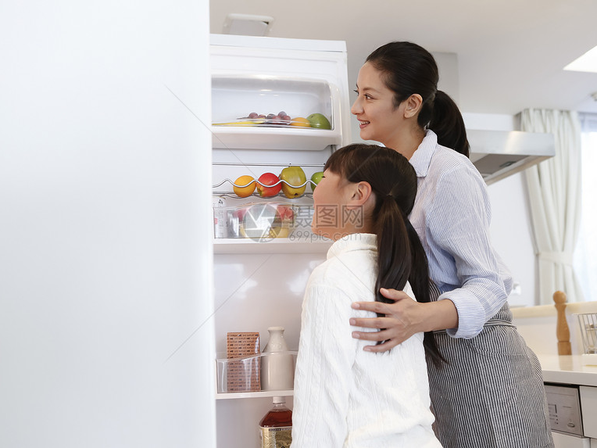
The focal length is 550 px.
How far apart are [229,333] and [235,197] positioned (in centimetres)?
35

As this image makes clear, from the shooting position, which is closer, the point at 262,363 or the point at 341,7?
the point at 262,363

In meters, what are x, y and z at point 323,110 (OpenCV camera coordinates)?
(0.07, -0.32, 1.56)

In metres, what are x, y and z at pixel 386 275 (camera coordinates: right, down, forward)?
(0.12, 0.07, 0.76)

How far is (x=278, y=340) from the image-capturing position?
4.37 ft

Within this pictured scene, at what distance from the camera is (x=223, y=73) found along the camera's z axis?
1.45 m

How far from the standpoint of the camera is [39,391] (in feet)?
0.72

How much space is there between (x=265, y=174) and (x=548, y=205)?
104 inches

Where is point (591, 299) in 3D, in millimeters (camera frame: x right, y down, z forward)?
(1822, 472, 3399)

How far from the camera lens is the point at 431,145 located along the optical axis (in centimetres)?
100

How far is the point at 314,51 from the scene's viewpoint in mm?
1525

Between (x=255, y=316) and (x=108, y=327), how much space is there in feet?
4.13

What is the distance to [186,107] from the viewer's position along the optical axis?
0.78ft

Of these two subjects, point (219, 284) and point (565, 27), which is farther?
point (565, 27)

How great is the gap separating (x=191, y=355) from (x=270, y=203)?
1.14 metres

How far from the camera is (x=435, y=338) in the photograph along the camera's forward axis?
0.90m

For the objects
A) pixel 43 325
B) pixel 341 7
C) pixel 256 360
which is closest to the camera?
pixel 43 325

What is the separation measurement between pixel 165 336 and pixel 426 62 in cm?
98

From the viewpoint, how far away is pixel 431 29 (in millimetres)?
2516

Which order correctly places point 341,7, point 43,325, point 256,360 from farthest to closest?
1. point 341,7
2. point 256,360
3. point 43,325

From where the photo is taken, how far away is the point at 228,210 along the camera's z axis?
137 centimetres

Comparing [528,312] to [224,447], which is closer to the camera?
[224,447]

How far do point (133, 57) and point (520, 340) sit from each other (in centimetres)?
86
